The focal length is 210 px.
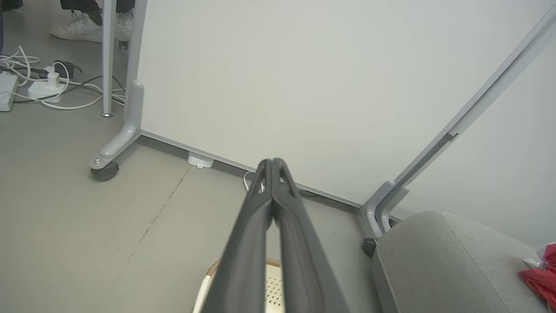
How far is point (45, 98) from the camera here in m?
0.732

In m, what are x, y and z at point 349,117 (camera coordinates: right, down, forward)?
(0.231, -0.105, 0.689)

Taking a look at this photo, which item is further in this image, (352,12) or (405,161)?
(405,161)

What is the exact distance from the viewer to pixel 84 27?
50.07 inches

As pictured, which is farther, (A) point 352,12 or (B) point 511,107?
(B) point 511,107

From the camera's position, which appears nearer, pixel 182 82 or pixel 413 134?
pixel 182 82

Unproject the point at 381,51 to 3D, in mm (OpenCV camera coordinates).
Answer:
(285, -272, 582)

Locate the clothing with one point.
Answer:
(541, 278)

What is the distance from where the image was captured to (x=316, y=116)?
68.8 cm

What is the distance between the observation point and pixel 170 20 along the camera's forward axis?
1.784 feet

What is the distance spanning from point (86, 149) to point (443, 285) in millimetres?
1048

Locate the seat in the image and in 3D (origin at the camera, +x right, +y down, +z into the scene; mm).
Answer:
[438, 260], at (379, 265, 487)

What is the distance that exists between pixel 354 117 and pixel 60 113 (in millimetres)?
1033

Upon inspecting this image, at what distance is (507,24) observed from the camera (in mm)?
533

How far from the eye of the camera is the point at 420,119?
69.2 cm

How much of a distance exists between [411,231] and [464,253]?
0.138 m

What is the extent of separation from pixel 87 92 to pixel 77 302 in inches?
33.32

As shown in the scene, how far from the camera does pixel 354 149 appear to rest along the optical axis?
0.757m

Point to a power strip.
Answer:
[39,87]

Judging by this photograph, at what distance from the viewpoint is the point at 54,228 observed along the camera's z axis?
0.457 metres
